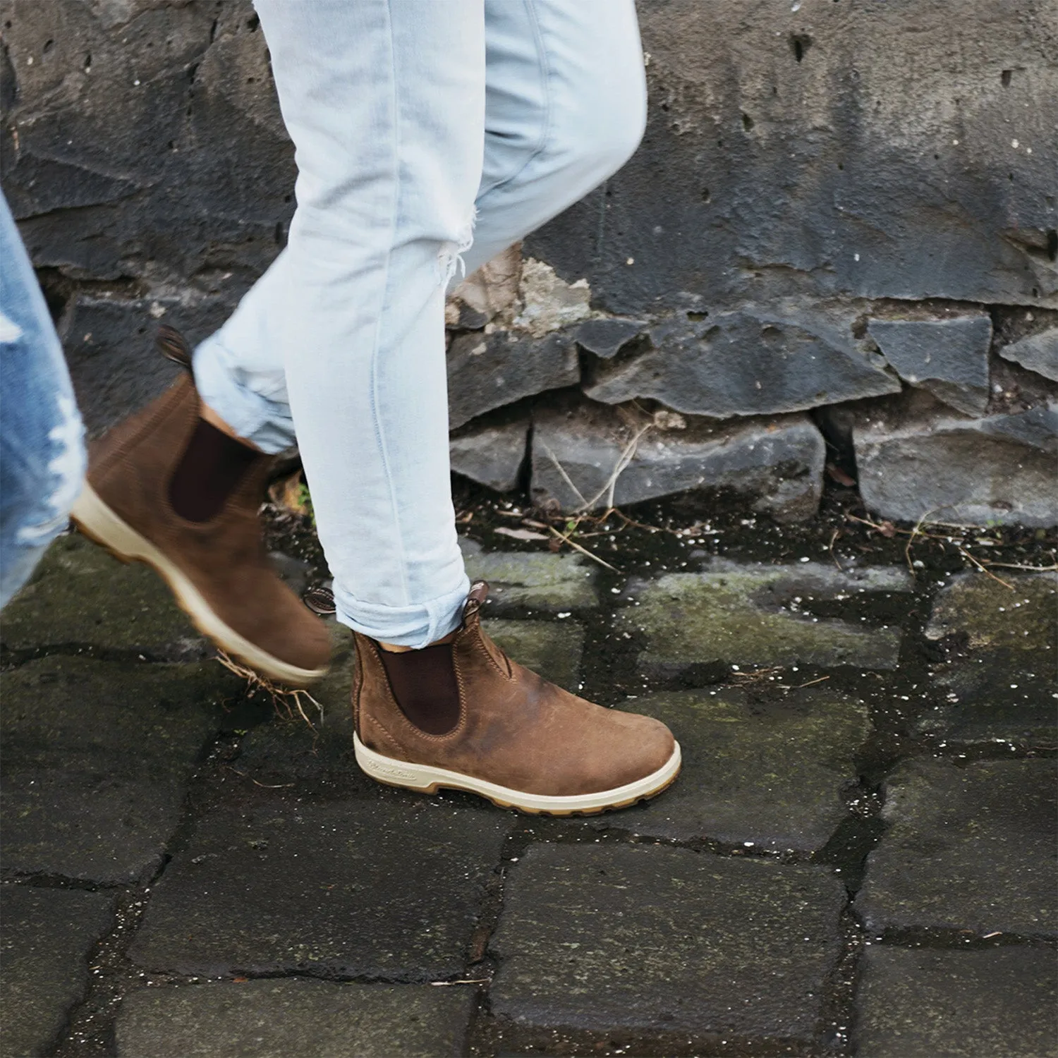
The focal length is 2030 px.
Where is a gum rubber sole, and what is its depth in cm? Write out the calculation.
Position in the image: (508, 795)
Edges: (362, 769), (660, 791)
Span in pixels = √((660 − 362)² + (791 − 769)²) = 299 px
True span ≈ 27.7 cm
Distance = focal length × true span / span in pixels = 2030 × 27.7 / 299 = 188.1 cm
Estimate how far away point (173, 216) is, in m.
2.363
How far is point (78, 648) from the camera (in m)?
2.198
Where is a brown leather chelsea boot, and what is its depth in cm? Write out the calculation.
Position in the image: (200, 544)
Edges: (120, 423), (305, 683)
Span in pixels = √((305 − 120)² + (683 − 423)²) = 319 px
True span ≈ 29.3 cm
Distance = focal length × true span / span in pixels = 2030 × 29.3 / 319 = 186.5 cm
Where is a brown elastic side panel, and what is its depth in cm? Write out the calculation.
Position in the image: (424, 687)
Edges: (405, 651), (448, 731)
Span in pixels = √((448 − 405)² + (731 − 651)²) = 91 px
True span ≈ 8.3 cm
Distance = focal length × true span / span in pixels = 2030 × 8.3 / 91 = 185.2 cm
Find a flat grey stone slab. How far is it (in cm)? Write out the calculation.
Position in the image: (324, 890)
Edges: (146, 915), (495, 865)
Span in pixels = √((495 − 146)² + (915 − 865)²) = 353 px
True span ≈ 31.0 cm
Distance = focal length × true span / span in pixels = 2030 × 31.0 / 353 = 178.3 cm
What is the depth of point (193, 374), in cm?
184.0
